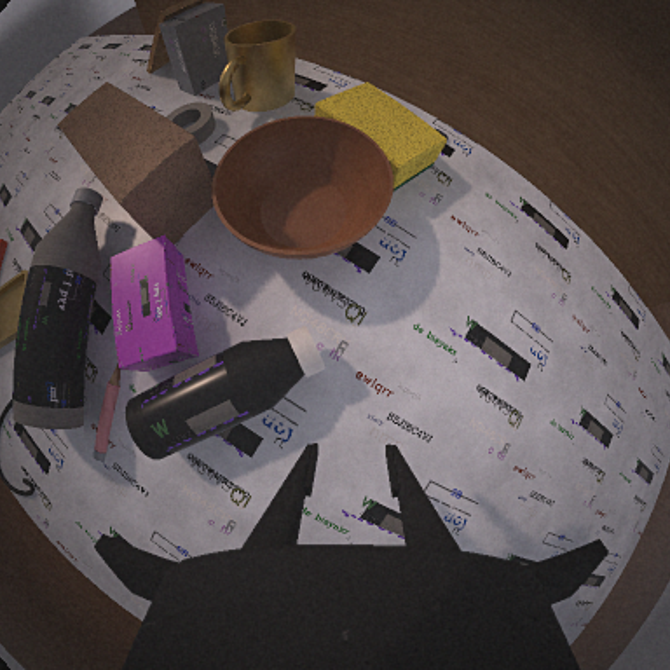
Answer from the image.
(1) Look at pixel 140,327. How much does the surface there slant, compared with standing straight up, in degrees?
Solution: 90°
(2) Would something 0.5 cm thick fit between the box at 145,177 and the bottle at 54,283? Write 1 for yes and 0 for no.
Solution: 1
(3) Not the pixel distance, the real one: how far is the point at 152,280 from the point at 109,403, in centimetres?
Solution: 10.4 cm
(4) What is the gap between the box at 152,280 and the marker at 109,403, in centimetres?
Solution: 1.9 cm
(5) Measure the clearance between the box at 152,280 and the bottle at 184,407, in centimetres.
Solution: 1.0 cm
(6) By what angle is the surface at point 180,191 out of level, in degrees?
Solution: 90°
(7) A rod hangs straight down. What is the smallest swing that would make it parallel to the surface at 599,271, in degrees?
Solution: 90°
